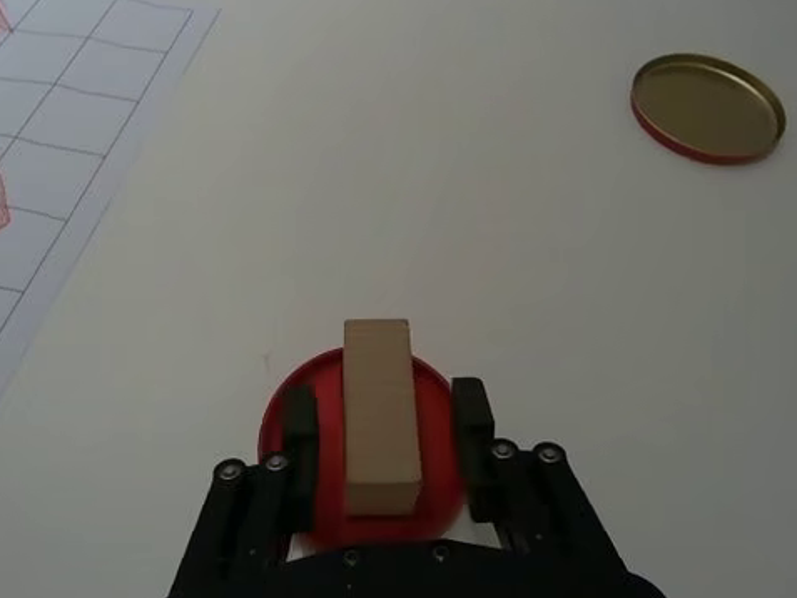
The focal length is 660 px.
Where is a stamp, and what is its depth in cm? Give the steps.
Position in the image: (380, 425)
Opposite edges: (380, 319), (383, 514)
Apparent span = √((383 - 380)² + (514 - 319)²) = 195 px
Actual span ≈ 4.8 cm
Depth = focal length · actual span / apparent span = 660 · 4.8 / 195 = 16.2 cm
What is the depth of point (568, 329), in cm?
23.4
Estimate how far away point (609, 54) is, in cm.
31.2
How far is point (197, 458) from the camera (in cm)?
20.3
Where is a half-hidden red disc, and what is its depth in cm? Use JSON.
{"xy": [433, 395], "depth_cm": 20.7}
